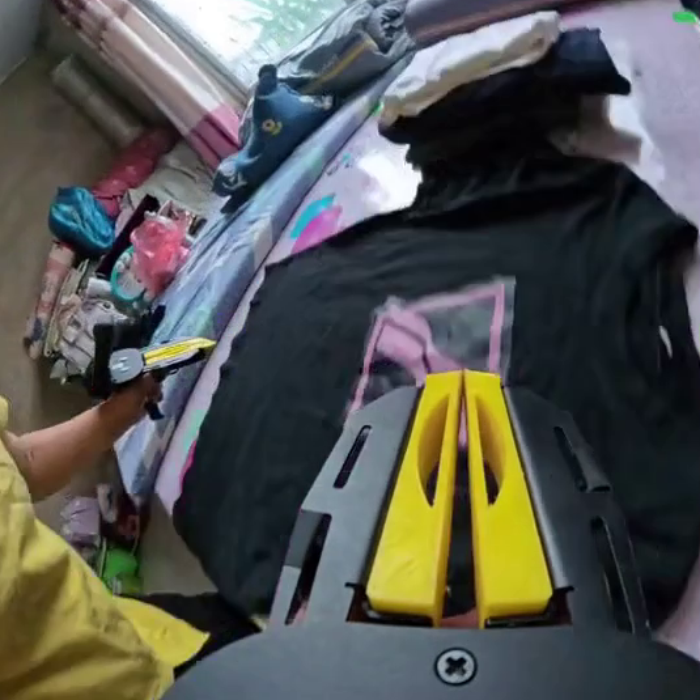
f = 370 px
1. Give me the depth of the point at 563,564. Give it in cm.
5.3 centimeters
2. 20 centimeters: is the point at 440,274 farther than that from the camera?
yes
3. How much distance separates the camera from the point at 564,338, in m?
0.281 meters
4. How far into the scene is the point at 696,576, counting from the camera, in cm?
13.1 centimeters
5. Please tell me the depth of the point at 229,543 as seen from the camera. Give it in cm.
47.4 centimeters
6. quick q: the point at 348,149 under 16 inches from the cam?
no
